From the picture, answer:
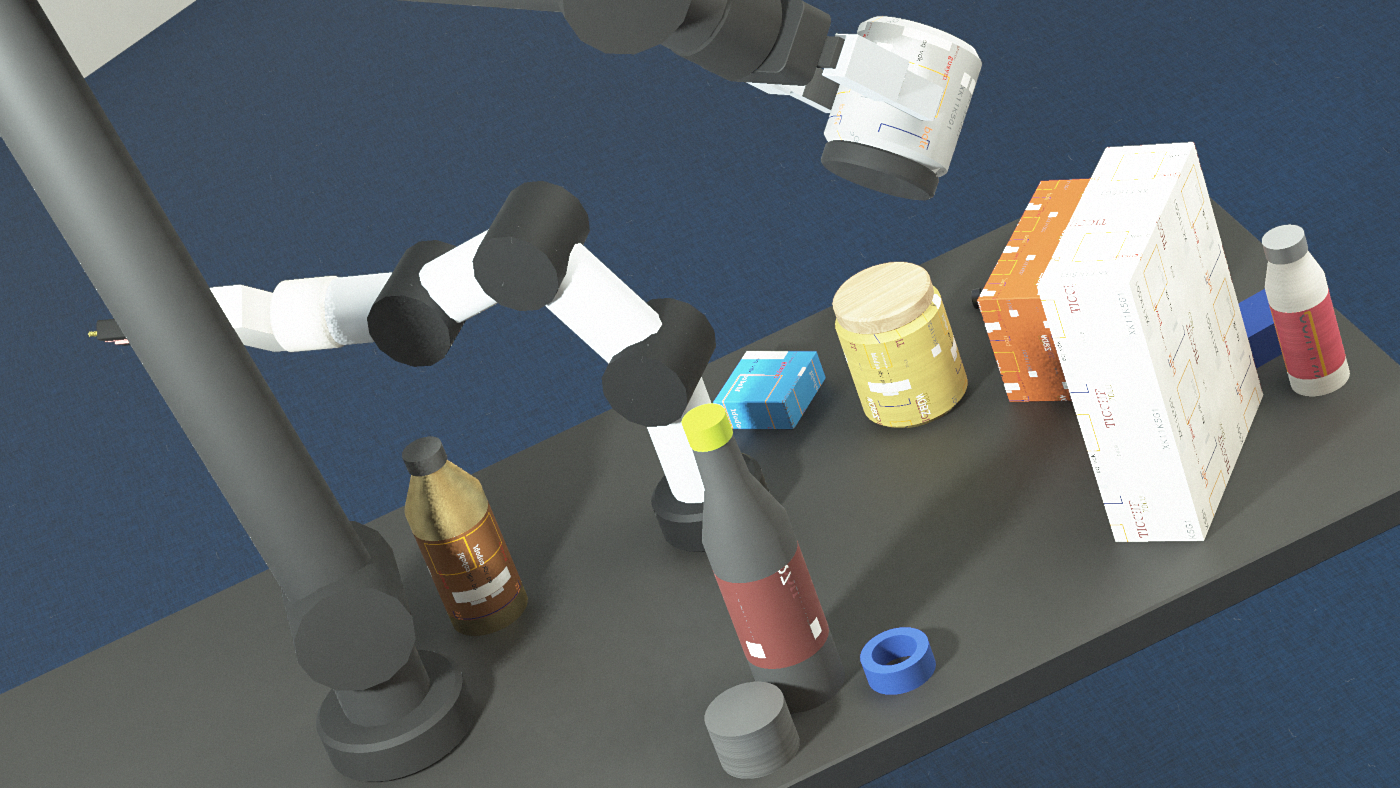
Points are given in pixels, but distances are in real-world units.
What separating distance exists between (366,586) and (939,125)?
0.499m

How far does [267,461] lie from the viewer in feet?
8.280

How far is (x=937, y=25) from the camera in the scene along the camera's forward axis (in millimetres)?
4629

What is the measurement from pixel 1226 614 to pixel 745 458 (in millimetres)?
884

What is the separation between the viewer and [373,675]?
8.550ft

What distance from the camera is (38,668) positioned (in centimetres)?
406.3

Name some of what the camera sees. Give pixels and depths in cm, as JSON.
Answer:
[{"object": "cylinder", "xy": [752, 730], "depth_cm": 250.8}]

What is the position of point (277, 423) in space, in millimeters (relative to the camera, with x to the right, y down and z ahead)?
(-282, 20, 2527)

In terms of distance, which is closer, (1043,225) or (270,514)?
(270,514)

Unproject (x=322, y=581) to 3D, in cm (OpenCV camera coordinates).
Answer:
(-25.7, 12.8, 257.7)

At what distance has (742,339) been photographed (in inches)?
164.32

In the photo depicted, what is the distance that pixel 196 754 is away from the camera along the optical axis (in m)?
2.747

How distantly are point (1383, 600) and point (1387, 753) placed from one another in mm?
214

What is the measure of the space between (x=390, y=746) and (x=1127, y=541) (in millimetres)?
530

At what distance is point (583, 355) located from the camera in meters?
4.249

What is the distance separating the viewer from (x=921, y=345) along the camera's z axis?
277.0 centimetres

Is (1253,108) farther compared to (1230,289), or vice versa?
(1253,108)

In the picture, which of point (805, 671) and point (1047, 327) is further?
point (1047, 327)
